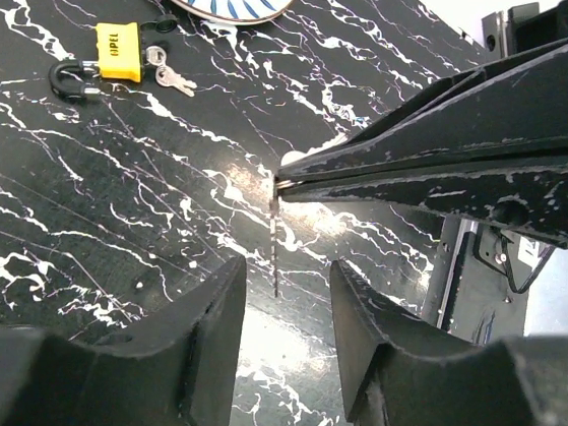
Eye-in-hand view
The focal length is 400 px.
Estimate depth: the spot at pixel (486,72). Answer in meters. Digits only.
0.130
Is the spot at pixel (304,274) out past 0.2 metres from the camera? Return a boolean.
True
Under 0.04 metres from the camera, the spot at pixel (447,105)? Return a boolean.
False
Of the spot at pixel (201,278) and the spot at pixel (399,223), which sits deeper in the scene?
spot at pixel (399,223)
